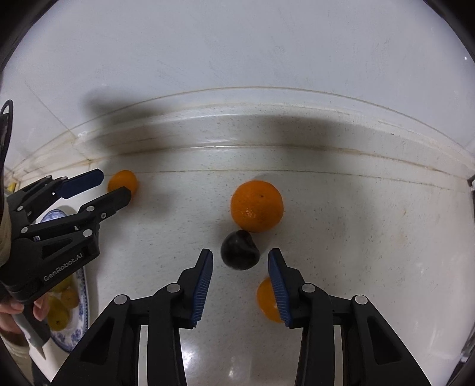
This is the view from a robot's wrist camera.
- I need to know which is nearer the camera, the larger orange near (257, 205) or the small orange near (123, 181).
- the larger orange
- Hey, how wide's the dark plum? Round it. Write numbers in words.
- three centimetres
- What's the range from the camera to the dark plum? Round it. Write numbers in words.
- thirteen centimetres
